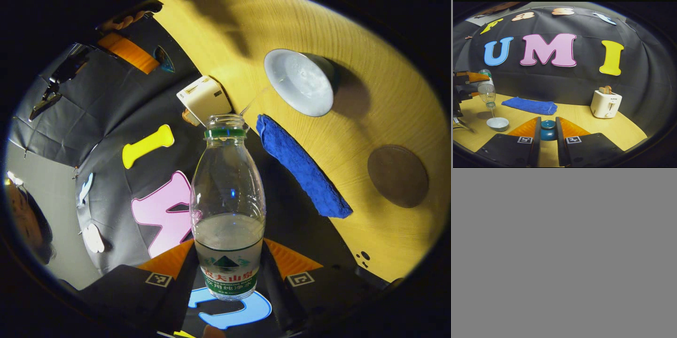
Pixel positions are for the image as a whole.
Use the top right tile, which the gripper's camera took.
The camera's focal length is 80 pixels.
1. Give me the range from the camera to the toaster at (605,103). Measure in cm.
36.4 cm
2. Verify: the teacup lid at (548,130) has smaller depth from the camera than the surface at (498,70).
yes
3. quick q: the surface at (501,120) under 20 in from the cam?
yes
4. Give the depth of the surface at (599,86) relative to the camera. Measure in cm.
53.7 cm
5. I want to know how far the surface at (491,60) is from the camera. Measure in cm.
48.5 cm
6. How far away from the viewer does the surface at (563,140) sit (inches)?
2.7 in
